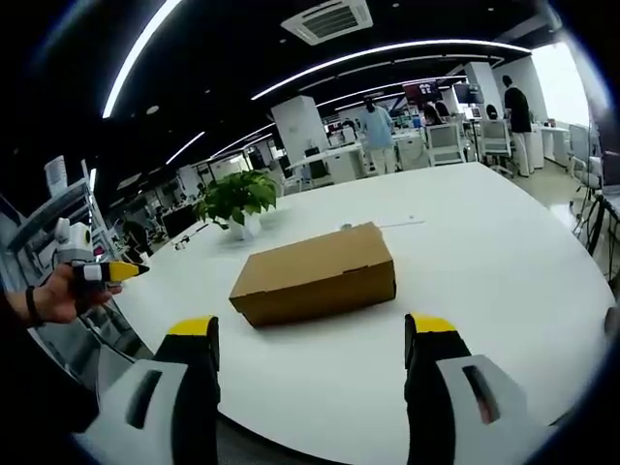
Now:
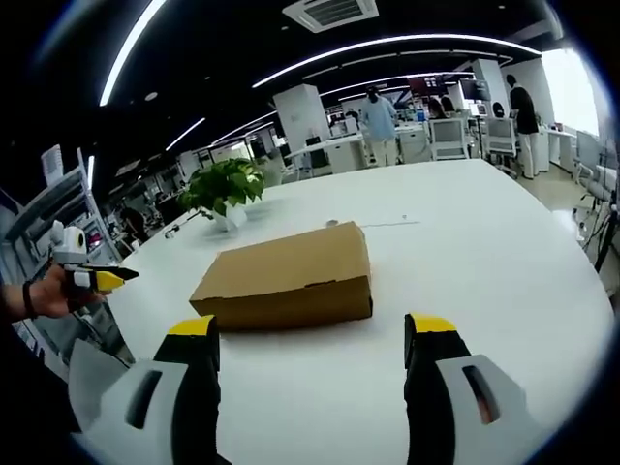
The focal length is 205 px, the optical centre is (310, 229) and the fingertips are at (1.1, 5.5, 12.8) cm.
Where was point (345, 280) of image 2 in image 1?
[375, 264]
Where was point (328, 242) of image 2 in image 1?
[352, 239]
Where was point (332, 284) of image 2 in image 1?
[363, 270]
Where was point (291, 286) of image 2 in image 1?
[330, 274]
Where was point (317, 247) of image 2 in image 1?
[343, 244]
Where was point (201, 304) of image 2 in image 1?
[241, 300]
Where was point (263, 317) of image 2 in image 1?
[301, 306]
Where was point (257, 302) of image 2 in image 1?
[296, 292]
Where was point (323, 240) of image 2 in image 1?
[346, 238]
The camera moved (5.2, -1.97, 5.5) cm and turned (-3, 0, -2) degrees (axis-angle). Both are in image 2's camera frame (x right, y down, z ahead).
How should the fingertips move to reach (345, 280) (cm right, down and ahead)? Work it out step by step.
In image 1: (375, 264)
Lens distortion: too large to triangulate
Depth ≈ 24.3 cm
Right of the camera ≈ 4.2 cm
Down from the camera ≈ 6.2 cm
From the fingertips = (right, down, depth) − fingertips = (4.2, 6.2, 24.3) − (1.1, 5.5, 12.8) = (3.1, 0.7, 11.5) cm
If I closed now, would that point be between the fingertips? no
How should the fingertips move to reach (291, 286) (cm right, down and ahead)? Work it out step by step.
In image 1: (330, 274)
Lens distortion: small
Corrected for the turn = (330, 274) rotated by (3, 0, 2) degrees = (328, 264)
Shift in x = 328 − 291 = 37 px
Pixels from centre = 328 − 310 = 18 px
Depth = (focal length × move right − pixels from centre × move ahead) ÷ shift = (205 × 5.2 − 18 × 5.5) ÷ 37 = (1066 − 99) ÷ 37 = 967 ÷ 37 = 26.1 cm
Right of the camera ≈ -2.6 cm
Down from the camera ≈ 7.5 cm
From the fingertips = (right, down, depth) − fingertips = (-2.6, 7.5, 26.1) − (1.1, 5.5, 12.8) = (-3.7, 2.0, 13.3) cm
If I closed now, would that point be between the fingertips? no
